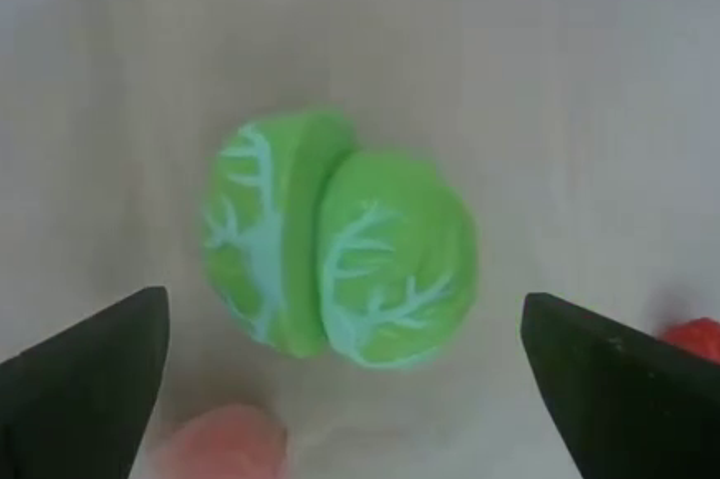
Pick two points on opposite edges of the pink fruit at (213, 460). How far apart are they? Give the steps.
True size ≈ 2.7 cm
Edge pixels: (157, 460), (284, 460)
Size in pixels = 284 - 157 = 127 px
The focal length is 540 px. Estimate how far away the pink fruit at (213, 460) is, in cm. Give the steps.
Depth = focal length * true size / size in pixels = 540 * 2.7 / 127 = 11.5 cm
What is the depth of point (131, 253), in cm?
12.2
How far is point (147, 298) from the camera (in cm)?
9.2
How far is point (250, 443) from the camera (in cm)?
11.1
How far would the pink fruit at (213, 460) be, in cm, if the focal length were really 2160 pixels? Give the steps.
Depth = focal length * true size / size in pixels = 2160 * 2.7 / 127 = 45.9 cm
